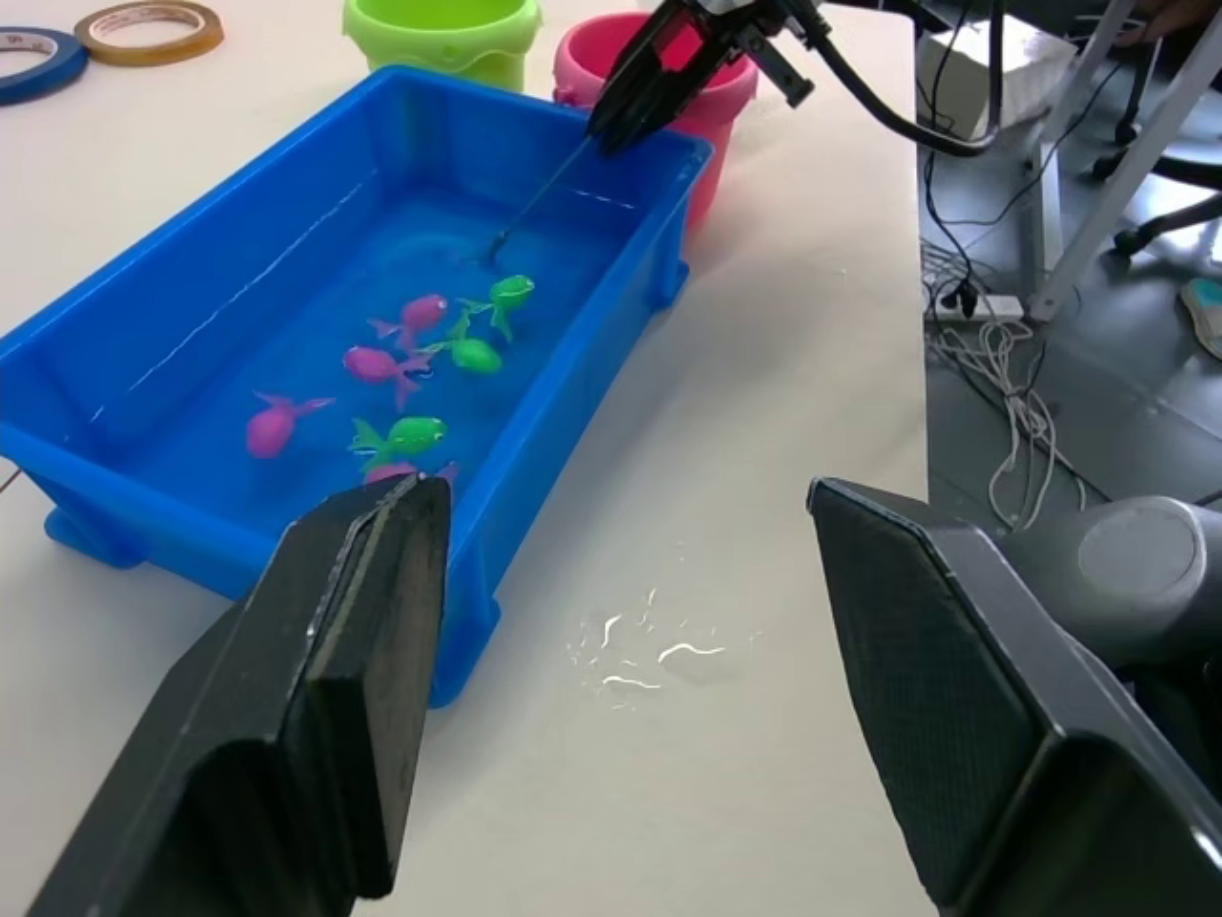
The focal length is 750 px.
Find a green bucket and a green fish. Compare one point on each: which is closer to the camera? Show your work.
Green bucket: at (472, 39), depth ≈ 40.3 cm
Green fish: at (413, 434), depth ≈ 31.8 cm
Depths: 31.8 < 40.3
Closer: green fish
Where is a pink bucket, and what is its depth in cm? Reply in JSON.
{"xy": [592, 46], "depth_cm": 41.8}
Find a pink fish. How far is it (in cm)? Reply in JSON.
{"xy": [270, 430], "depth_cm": 31.5}
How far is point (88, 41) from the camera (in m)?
0.58
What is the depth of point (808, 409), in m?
0.38
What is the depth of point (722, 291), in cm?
42.8
